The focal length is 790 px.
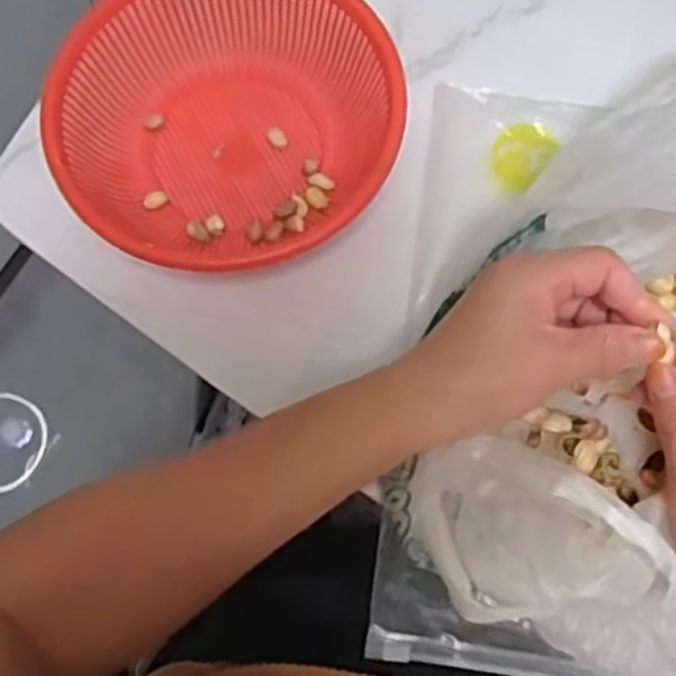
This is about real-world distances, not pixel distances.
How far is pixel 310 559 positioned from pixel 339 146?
0.227m

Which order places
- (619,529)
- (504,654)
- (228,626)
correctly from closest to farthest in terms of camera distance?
(619,529) < (504,654) < (228,626)

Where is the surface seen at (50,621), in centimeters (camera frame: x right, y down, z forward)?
(-11.3, 11.1, 32.0)

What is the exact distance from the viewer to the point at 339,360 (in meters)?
0.420

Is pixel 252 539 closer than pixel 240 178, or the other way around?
pixel 252 539

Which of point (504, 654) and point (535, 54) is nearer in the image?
point (504, 654)

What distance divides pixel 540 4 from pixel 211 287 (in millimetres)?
264

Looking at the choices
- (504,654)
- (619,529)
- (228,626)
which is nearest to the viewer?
(619,529)

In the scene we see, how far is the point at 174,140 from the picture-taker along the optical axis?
45.0 centimetres

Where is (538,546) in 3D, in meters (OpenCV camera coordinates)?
(0.083, 0.086, 0.336)

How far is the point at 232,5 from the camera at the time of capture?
1.442 feet

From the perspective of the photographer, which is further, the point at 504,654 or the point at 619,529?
the point at 504,654

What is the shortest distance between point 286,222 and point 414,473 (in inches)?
5.94

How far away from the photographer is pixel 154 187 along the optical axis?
1.427 feet

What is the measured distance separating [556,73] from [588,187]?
0.388 feet

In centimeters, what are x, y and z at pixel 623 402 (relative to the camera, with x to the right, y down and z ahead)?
(14.0, 3.1, 39.2)

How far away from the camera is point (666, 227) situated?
1.245ft

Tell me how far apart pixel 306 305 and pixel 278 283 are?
2.1 centimetres

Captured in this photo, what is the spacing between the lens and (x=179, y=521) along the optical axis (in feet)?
1.107

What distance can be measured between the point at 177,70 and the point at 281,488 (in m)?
0.255

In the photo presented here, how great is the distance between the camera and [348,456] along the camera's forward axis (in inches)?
13.43

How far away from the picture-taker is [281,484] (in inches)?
13.46

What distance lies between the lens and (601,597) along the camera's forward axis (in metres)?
0.324
